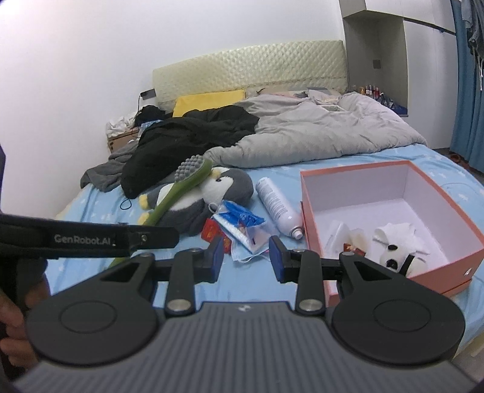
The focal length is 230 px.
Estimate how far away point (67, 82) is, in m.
1.238
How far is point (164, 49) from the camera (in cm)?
178.3
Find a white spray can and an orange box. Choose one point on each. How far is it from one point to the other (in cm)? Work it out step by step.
White spray can: pixel (288, 220), depth ≈ 48.7 cm
Orange box: pixel (367, 197), depth ≈ 53.0 cm
Offset in the image plane ≈ 23.0 cm
Depth offset = 53.0 - 48.7 = 4.3 cm
Straight-line distance = √(offset in the image plane² + depth offset²) = √(23.0² + 4.3²) = 23.4 cm
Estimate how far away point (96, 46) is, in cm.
147.7
